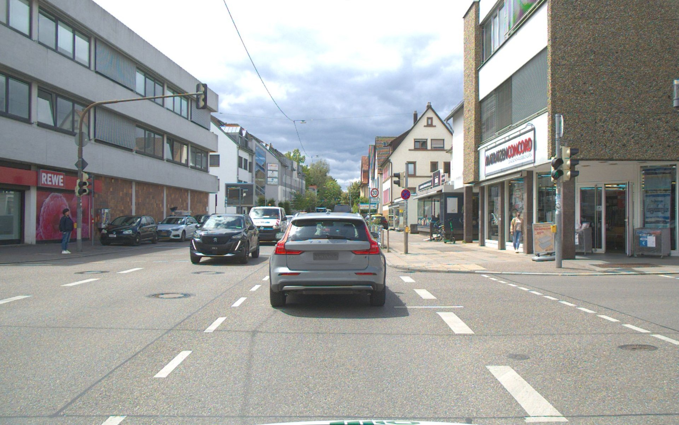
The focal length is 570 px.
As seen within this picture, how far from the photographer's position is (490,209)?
27531mm

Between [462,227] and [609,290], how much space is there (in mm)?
23184

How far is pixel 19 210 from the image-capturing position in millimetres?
26034

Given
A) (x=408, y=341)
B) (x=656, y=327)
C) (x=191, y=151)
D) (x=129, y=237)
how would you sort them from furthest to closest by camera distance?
(x=191, y=151), (x=129, y=237), (x=656, y=327), (x=408, y=341)

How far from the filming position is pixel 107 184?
3320 cm

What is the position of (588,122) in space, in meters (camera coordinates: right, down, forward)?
(7.17, -2.42, 16.79)

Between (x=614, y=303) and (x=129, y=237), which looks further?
(x=129, y=237)

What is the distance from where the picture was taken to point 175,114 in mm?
42369

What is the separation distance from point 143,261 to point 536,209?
13.8 m

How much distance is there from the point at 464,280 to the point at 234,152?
6923cm

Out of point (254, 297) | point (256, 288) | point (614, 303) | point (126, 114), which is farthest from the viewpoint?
point (126, 114)

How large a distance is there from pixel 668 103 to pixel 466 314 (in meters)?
12.3

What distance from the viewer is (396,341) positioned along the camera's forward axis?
6.69 meters

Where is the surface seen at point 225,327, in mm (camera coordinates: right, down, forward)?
(-1568, 1478, 7482)

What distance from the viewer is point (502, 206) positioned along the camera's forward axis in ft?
78.8

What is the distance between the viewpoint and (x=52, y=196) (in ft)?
91.1

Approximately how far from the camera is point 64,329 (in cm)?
742

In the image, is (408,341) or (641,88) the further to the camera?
(641,88)

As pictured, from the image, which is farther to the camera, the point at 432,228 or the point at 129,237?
the point at 432,228

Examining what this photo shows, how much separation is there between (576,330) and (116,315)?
6331mm

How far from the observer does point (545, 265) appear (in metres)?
15.5

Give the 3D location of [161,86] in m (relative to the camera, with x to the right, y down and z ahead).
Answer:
(-13.48, -8.56, 41.93)

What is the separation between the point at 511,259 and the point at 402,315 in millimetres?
10684
